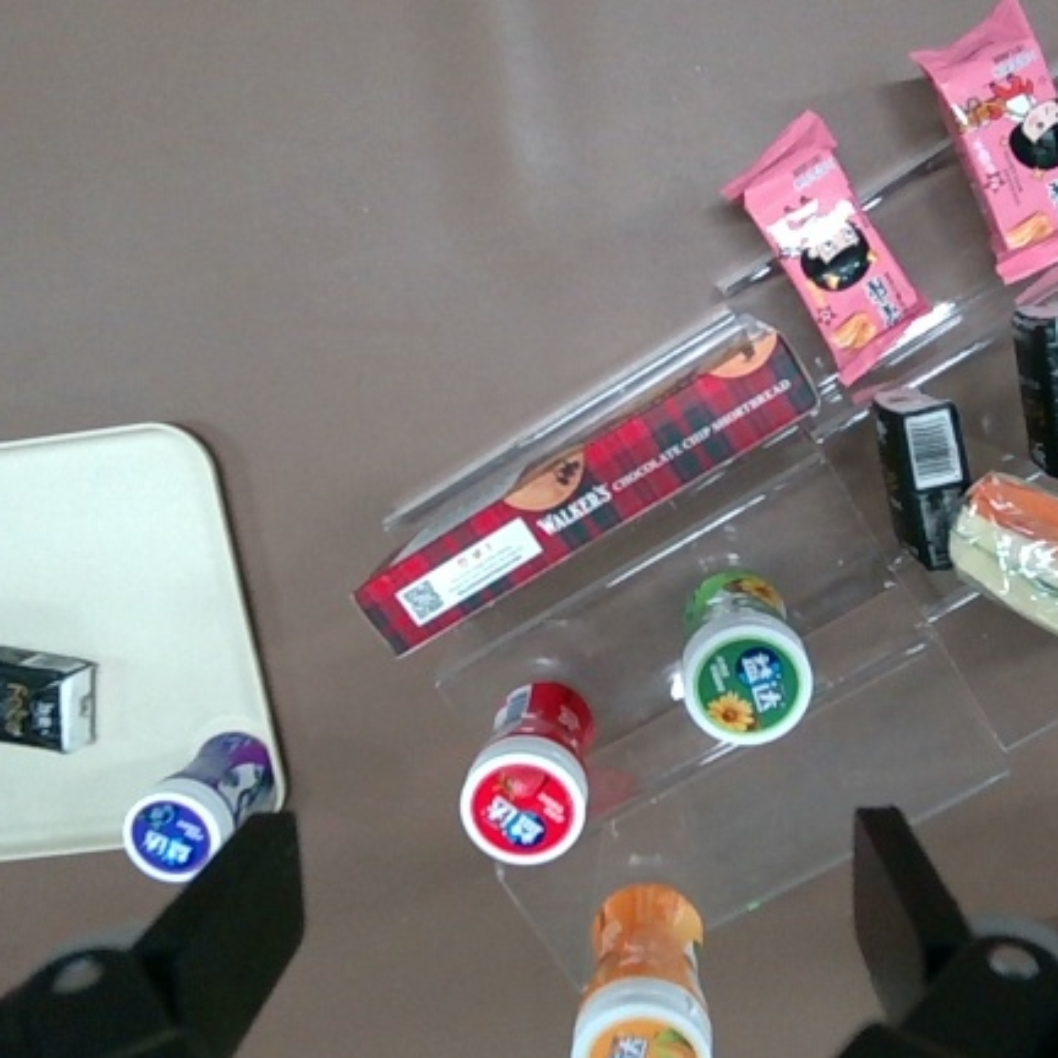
Operator: How far from the camera would you say the cookie packet at (794, 192) is? Use a full sentence.
Robot: The range from the camera to the cookie packet at (794, 192) is 17.9 inches.
Operator: Width across the red-lidded cup at (522, 799), please. Use a full sentence.
Robot: To grasp the red-lidded cup at (522, 799), the gripper must open about 1.9 inches.
Operator: Work out how far the red-lidded cup at (522, 799) is from the camera's viewpoint. Use a full sentence.
Robot: Looking through the camera, the red-lidded cup at (522, 799) is about 16.0 inches away.
Operator: What's the spatial distance between the cookie packet at (794, 192) and the red-lidded cup at (522, 799)? Use a full sentence.
Robot: The real-world distance between the cookie packet at (794, 192) and the red-lidded cup at (522, 799) is approximately 12.1 inches.
